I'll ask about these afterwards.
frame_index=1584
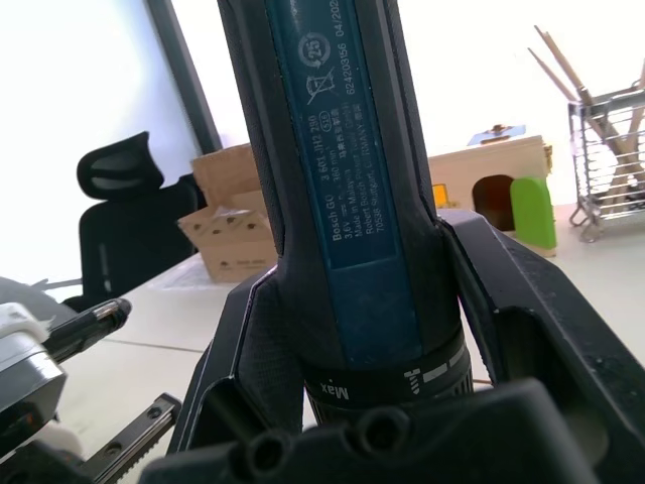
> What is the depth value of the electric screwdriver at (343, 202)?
About 0.069 m
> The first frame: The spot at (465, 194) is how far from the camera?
About 0.411 m
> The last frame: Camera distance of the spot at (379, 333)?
About 0.074 m
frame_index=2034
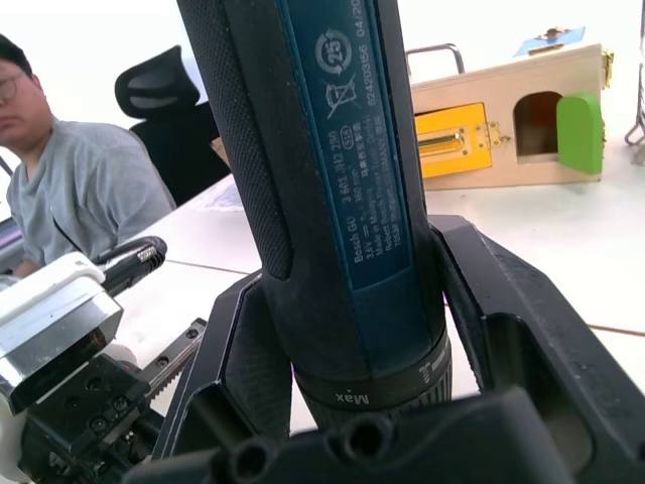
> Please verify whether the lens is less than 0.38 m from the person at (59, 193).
No
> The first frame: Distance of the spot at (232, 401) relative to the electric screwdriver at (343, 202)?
About 0.038 m
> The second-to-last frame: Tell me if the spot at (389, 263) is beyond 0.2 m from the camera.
No
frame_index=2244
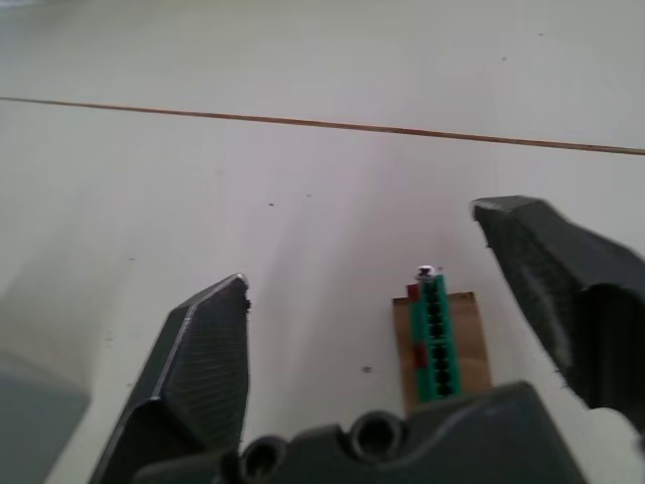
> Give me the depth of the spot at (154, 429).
About 0.064 m
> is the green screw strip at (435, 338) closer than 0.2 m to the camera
Yes
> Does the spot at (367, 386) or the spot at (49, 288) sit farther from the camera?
The spot at (49, 288)
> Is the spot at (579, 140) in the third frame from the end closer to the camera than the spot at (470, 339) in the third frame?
No
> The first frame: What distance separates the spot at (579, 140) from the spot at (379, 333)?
About 0.425 m
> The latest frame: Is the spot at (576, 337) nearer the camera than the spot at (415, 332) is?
Yes
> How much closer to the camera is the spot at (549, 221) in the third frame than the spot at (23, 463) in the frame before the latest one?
0.077 m
